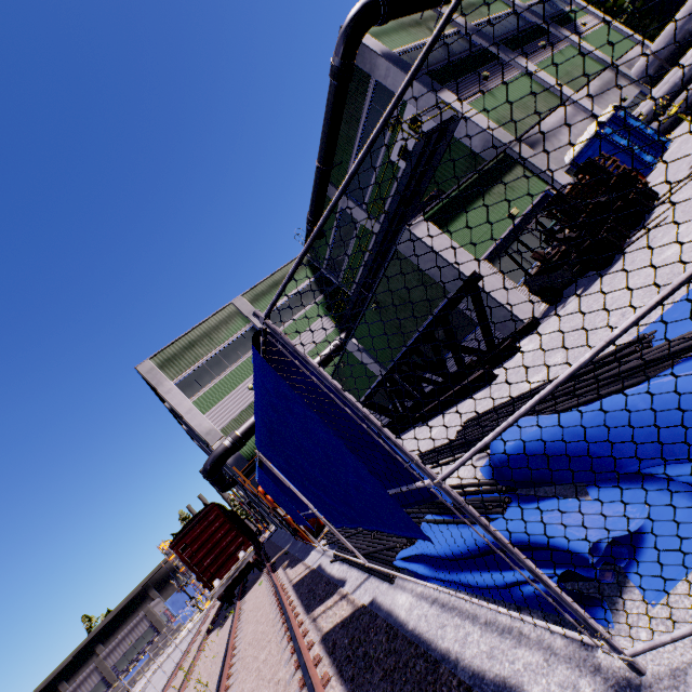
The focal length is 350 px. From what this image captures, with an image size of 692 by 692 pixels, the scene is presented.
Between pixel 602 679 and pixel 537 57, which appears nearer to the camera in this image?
pixel 602 679

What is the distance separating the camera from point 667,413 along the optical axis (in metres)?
2.72

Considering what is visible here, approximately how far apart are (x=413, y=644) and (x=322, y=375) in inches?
142

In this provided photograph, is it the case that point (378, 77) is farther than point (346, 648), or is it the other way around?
point (378, 77)

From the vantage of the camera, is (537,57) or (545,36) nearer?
(537,57)

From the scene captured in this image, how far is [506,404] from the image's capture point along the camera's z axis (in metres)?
6.89

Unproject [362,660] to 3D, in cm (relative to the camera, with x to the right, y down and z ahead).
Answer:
(21, 394, 434)

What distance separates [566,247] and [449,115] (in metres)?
9.93

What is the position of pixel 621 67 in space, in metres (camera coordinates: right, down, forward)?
(18.17, -18.38, 22.84)

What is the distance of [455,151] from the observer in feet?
55.6

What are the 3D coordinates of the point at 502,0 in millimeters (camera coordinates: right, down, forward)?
(10915, -24134, 24172)

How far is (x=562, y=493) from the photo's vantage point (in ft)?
12.4

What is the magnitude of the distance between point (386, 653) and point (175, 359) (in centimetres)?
2365

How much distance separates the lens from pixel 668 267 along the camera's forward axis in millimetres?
5805

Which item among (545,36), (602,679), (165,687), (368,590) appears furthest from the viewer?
(545,36)

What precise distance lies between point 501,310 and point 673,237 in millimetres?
4619

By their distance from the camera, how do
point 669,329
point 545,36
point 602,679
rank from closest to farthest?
point 602,679 → point 669,329 → point 545,36

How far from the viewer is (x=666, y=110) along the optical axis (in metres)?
9.05

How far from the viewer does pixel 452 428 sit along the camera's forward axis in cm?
958

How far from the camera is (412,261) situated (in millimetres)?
12086

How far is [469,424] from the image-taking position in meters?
8.35

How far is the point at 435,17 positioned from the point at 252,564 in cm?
3313

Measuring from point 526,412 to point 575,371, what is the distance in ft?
1.07
